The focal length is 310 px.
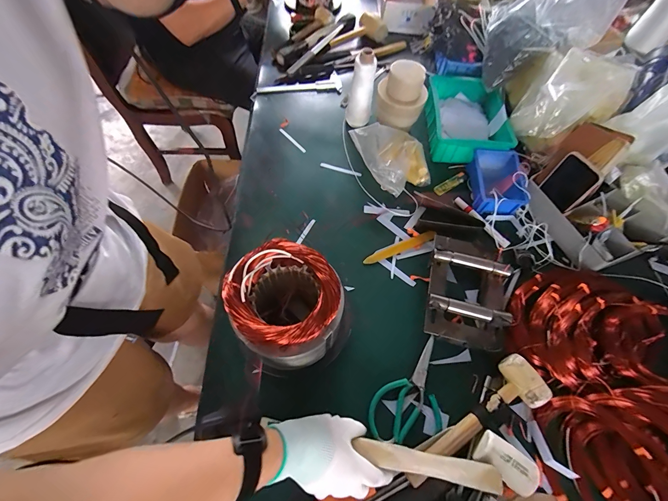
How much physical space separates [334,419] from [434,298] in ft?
0.818

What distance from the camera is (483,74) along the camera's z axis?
76.6cm

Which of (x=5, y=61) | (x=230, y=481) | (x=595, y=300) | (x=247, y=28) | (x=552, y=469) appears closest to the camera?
(x=5, y=61)

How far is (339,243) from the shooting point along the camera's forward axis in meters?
0.621

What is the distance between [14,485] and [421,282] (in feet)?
1.782

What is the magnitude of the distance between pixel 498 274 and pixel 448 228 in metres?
0.130

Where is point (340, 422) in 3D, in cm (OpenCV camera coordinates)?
(0.9, 22.7, 40.4)

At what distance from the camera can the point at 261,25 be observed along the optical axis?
1.266 m

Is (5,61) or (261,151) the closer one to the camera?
(5,61)

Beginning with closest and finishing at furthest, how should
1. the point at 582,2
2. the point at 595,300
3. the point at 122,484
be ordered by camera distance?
the point at 122,484 < the point at 595,300 < the point at 582,2

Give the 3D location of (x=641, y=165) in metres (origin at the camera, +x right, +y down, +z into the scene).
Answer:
(0.558, -0.154, 0.557)

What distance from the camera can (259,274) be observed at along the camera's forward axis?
0.422m

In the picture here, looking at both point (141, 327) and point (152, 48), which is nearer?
point (141, 327)

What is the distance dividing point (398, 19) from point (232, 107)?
682 millimetres

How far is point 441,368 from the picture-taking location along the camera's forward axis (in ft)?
1.668

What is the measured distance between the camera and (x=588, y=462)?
45.3 centimetres

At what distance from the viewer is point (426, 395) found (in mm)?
486

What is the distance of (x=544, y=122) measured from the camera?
0.644 metres

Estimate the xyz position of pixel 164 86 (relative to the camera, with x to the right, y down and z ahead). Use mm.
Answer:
(-629, -609, 1140)

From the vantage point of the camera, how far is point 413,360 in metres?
0.509

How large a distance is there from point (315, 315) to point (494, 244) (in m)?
0.444

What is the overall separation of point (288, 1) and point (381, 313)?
1089 millimetres

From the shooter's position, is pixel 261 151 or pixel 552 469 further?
pixel 261 151
